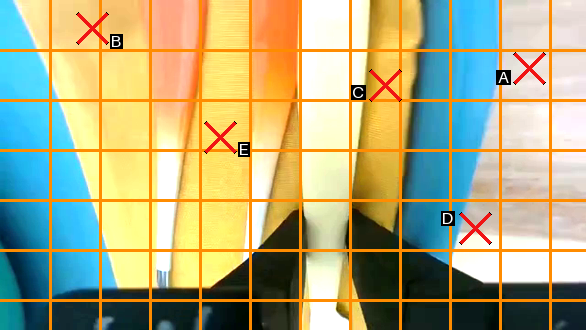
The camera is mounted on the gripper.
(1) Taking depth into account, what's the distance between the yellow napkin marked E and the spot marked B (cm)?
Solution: 5.6
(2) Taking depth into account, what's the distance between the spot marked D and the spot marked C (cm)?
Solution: 6.0
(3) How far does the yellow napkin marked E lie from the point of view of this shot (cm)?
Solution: 10.3
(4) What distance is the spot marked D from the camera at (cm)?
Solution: 10.1
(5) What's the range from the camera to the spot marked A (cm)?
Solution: 8.4
